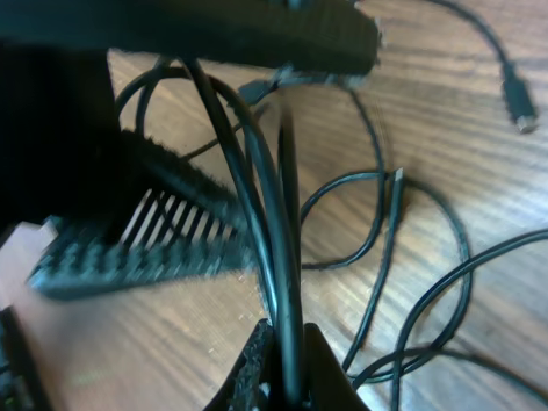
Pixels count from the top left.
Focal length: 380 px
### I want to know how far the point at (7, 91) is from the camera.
10.5 centimetres

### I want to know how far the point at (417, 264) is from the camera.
21.6 centimetres

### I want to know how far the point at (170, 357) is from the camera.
33.0 centimetres

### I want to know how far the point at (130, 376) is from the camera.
35.8 centimetres

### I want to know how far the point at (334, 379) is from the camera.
6.4 centimetres

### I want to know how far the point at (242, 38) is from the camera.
6.1 centimetres

